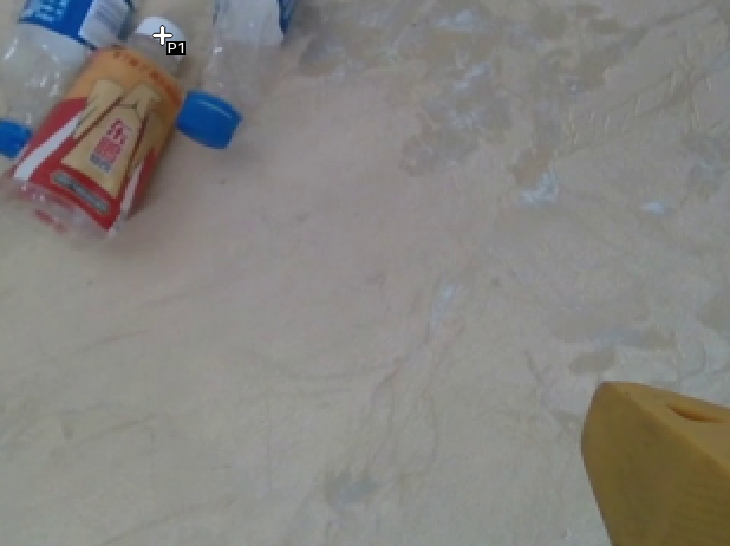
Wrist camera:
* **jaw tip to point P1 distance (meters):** 0.28
